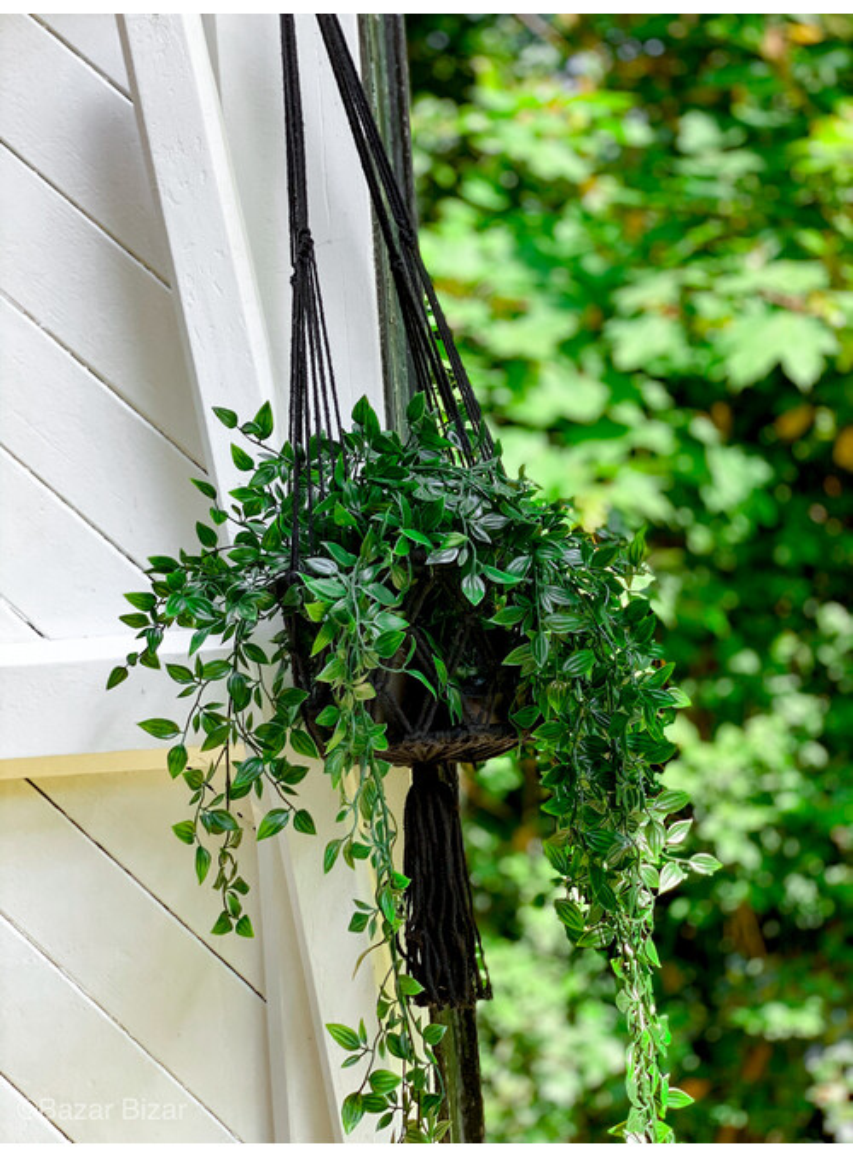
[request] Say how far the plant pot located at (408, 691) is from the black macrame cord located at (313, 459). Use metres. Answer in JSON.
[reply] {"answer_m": 0.19}
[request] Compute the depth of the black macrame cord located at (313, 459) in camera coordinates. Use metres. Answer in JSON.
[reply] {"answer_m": 1.33}
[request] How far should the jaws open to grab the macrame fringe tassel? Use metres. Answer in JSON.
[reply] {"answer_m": 0.05}
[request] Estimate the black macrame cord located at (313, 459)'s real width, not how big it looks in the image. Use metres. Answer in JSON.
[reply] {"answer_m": 0.18}
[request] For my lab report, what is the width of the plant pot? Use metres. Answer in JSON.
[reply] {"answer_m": 0.17}
